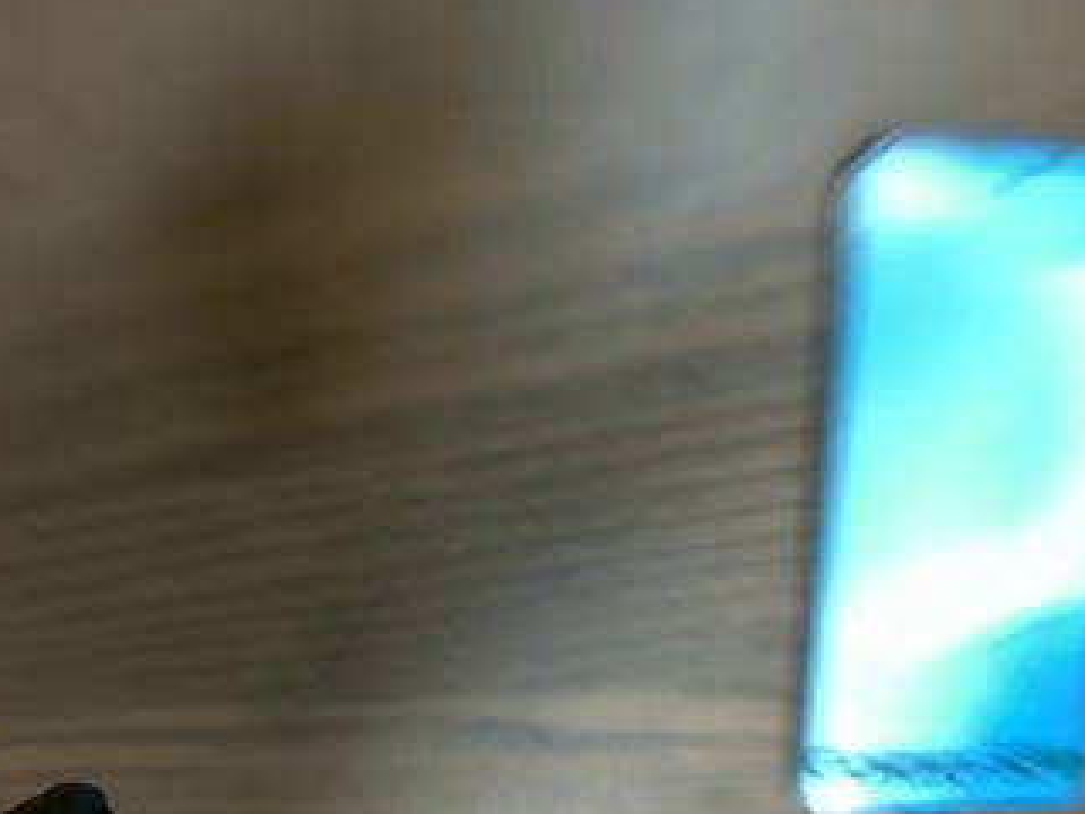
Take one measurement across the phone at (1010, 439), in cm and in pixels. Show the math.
Actual size ~ 15.6 cm
Opposite edges: (988, 808), (1029, 142)
Size in pixels = sqrt((1029 - 988)**2 + (808 - 142)**2) = 667 px
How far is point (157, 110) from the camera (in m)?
0.209
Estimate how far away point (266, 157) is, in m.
0.213
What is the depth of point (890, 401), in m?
0.233
